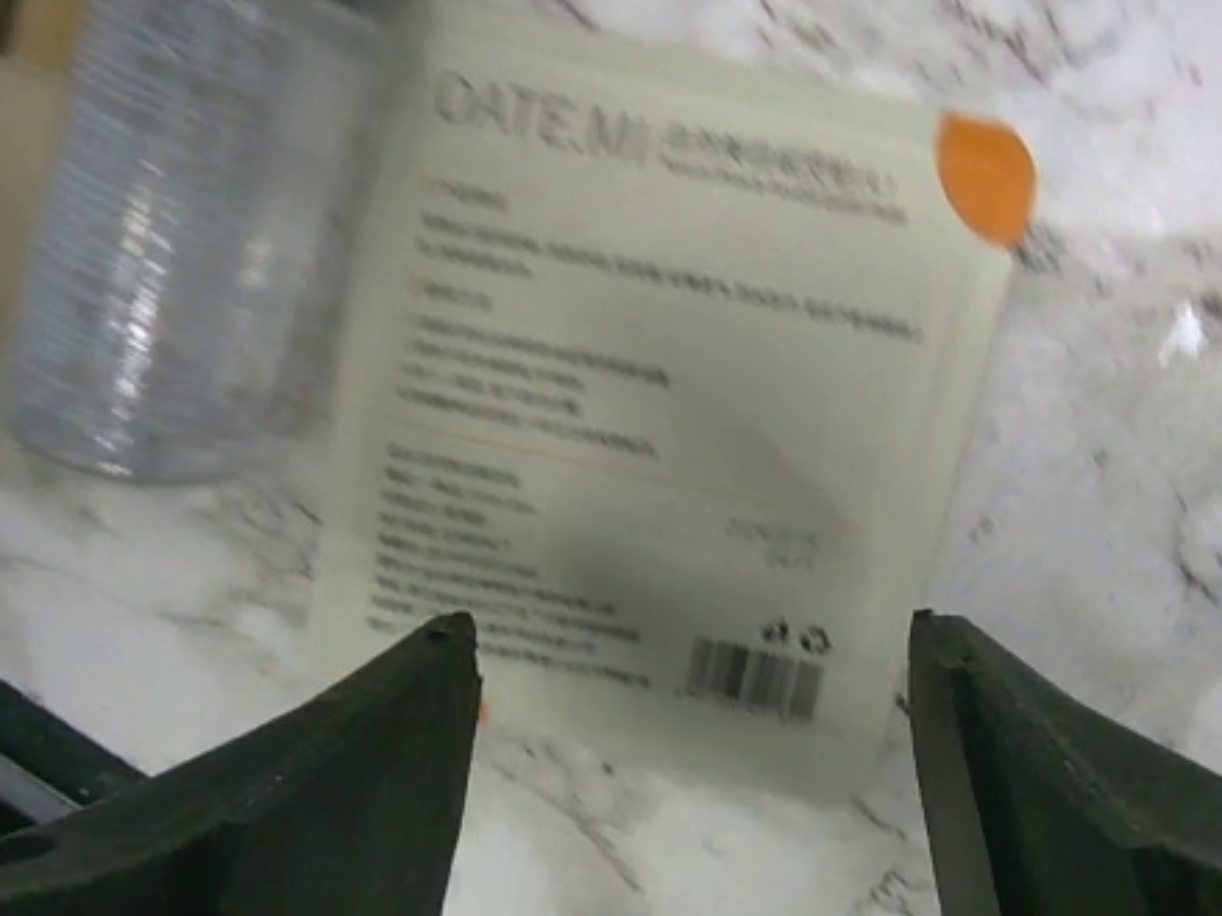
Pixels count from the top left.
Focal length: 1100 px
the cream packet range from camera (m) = 0.167
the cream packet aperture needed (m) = 0.099
